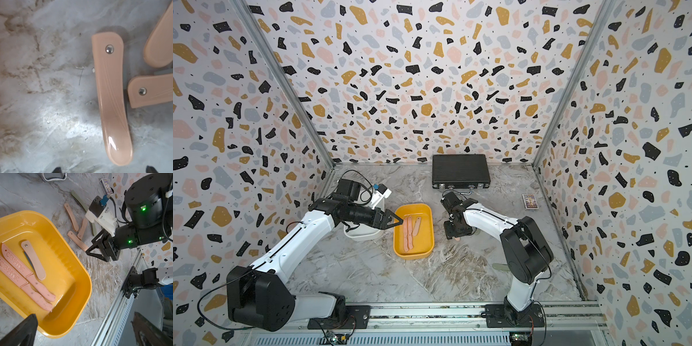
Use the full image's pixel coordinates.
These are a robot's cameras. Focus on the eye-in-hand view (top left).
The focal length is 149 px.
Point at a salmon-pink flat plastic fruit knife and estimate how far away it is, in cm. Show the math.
Position in the image: (112, 101)
Endpoints: (106, 32), (118, 165)
Size in the image = √((118 - 106)² + (165 - 32)²) = 134 px
True size ≈ 9.9 cm
Distance = focal length · true size / size in the image = 149 · 9.9 / 134 = 11.0 cm
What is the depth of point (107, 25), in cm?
10.6
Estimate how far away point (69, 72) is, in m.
0.116
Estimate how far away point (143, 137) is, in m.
0.127
